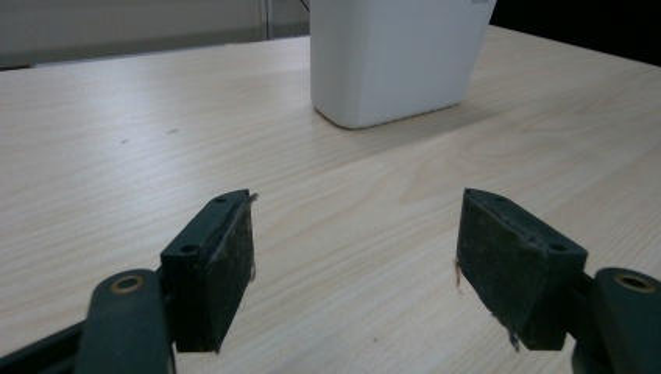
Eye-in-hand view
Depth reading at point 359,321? approx. 140 millimeters
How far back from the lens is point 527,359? approx. 130 millimeters
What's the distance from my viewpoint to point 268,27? approx. 1577 millimeters
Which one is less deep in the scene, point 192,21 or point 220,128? point 220,128
